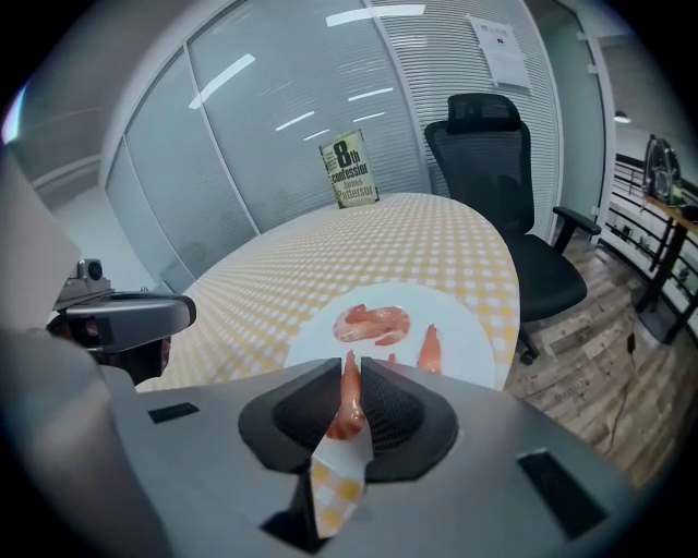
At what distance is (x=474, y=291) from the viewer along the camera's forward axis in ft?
0.439

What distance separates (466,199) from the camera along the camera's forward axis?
60.7 cm

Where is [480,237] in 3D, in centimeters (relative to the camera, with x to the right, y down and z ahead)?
(18.7, -6.1, 20.0)

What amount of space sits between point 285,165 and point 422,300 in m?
1.000

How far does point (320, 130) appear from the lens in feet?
2.165

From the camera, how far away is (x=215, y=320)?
24.3cm

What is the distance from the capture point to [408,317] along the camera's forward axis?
0.132 meters

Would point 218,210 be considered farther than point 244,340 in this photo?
Yes

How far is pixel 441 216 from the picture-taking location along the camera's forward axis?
29.3 centimetres

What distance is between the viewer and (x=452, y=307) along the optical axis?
0.123 meters

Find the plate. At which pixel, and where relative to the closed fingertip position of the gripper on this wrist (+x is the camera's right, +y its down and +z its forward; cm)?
[471,341], offset (9.1, -0.9, -1.0)

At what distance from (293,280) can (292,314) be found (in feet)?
0.276

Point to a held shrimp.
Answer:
[349,399]

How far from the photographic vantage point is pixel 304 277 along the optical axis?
0.261 m

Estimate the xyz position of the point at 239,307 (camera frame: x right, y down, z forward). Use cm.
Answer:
(-19.2, 5.0, 25.1)

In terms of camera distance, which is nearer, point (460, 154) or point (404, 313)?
point (404, 313)

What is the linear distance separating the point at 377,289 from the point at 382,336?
0.055 metres

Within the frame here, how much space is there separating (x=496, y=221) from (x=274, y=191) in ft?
3.909

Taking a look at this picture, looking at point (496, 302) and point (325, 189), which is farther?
point (325, 189)
